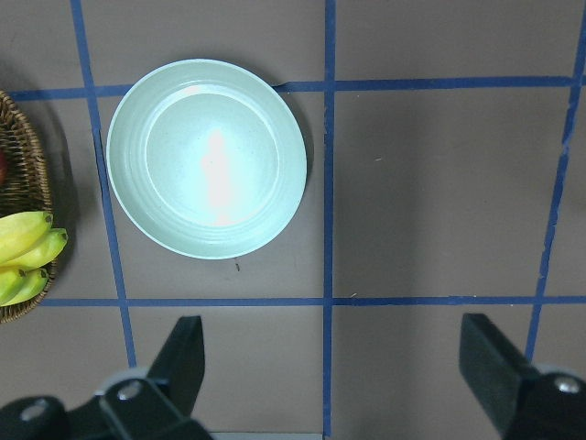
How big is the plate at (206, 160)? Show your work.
Physical size ≈ 19.6 cm
Opposite edges: (106, 159), (306, 159)
Size in pixels = 306 − 106 = 200 px
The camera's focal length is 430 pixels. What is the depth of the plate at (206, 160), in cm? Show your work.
Depth = focal length × physical size ÷ size in pixels = 430 × 19.6 ÷ 200 = 42.1 cm
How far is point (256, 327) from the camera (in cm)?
50.6
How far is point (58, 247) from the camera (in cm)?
41.3
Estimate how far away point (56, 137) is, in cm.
43.9
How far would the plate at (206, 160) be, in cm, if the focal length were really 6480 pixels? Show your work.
Depth = focal length × physical size ÷ size in pixels = 6480 × 19.6 ÷ 200 = 635.0 cm
